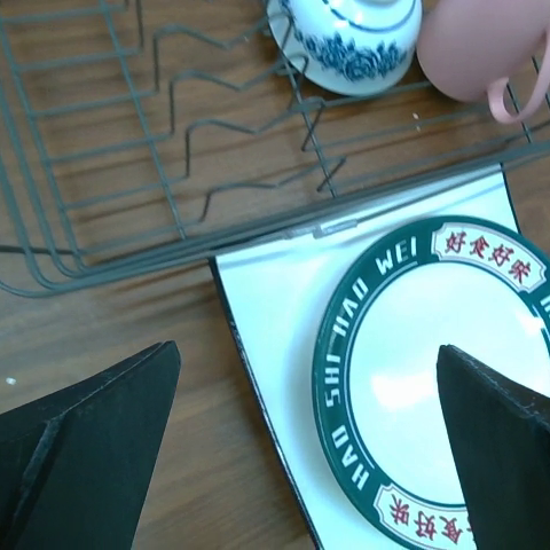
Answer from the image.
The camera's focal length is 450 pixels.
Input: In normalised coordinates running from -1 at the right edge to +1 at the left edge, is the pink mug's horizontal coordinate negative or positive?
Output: negative
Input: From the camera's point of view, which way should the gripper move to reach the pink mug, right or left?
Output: right
